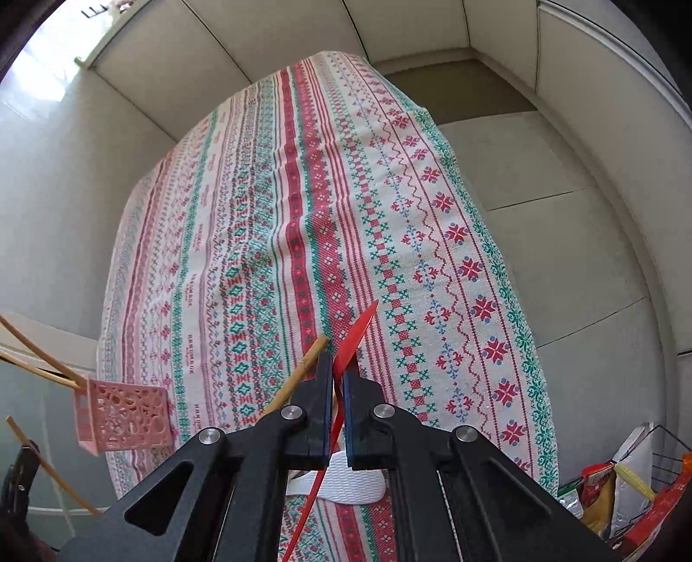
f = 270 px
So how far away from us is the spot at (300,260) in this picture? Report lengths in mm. I'd estimate 216 mm.
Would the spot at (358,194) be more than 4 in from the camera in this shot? yes
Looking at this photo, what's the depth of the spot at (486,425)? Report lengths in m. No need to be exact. Depth: 0.13 m.
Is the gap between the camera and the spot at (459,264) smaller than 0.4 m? yes
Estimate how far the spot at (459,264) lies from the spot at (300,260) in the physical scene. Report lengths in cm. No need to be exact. Roughly 12 cm in a straight line.
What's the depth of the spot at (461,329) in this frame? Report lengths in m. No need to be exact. The depth is 0.16 m.
